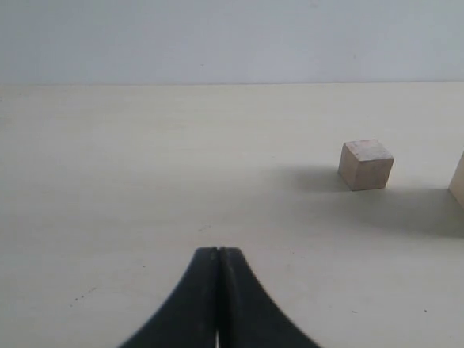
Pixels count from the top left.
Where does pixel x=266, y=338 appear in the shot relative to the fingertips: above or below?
Below.
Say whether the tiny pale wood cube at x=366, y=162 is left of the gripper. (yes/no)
No.
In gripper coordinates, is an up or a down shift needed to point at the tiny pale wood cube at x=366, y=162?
Down.
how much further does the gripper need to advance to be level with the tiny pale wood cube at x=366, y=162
28.6 centimetres.
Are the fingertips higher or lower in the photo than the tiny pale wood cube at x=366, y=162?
Lower.
